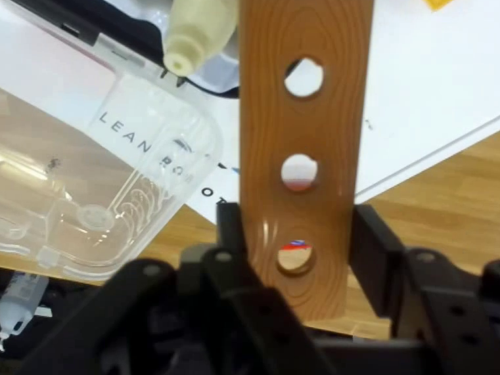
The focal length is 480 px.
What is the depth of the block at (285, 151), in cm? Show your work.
Real size ≈ 3.9 cm
Opposite edges: (240, 150), (359, 154)
Apparent size = √((359 − 240)² + (154 − 150)²) = 119 px
Distance = focal length × real size / apparent size = 480 × 3.9 / 119 = 15.7 cm
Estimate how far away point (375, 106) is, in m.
0.33
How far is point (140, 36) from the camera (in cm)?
26.5
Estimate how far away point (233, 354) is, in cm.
10.0
